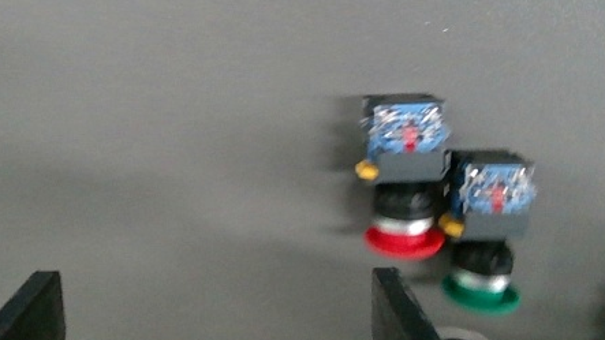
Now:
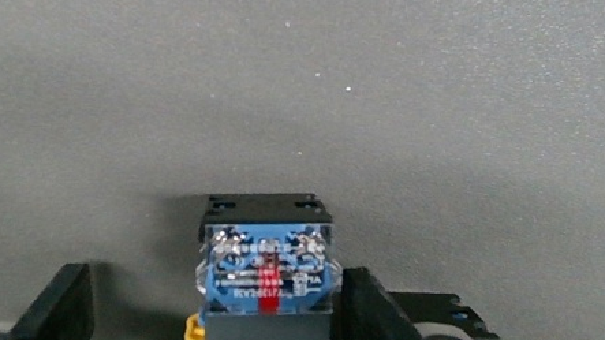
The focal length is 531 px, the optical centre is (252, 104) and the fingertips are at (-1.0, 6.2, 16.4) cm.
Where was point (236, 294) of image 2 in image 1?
[391, 143]
